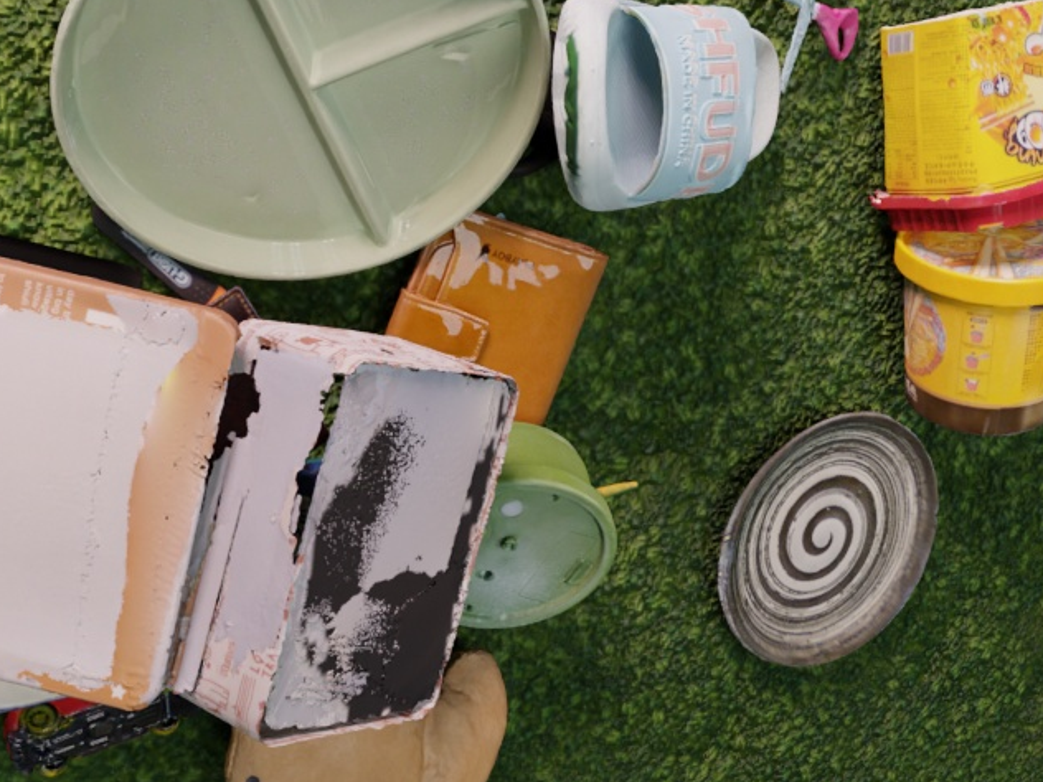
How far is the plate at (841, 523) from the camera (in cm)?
99.5
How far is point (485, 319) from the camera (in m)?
0.80
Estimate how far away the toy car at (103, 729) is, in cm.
78.9
